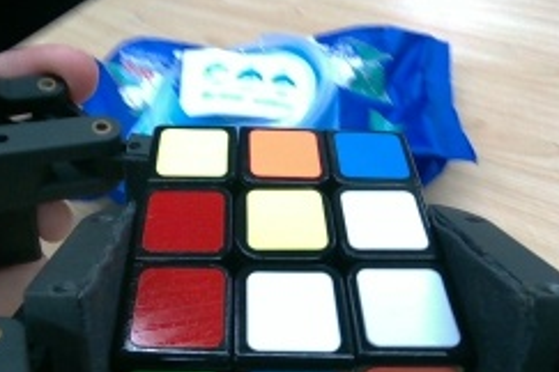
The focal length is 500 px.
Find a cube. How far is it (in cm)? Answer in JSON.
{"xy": [286, 219], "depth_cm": 9.0}
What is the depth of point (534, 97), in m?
0.282
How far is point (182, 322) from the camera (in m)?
0.079
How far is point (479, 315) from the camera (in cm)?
7.7
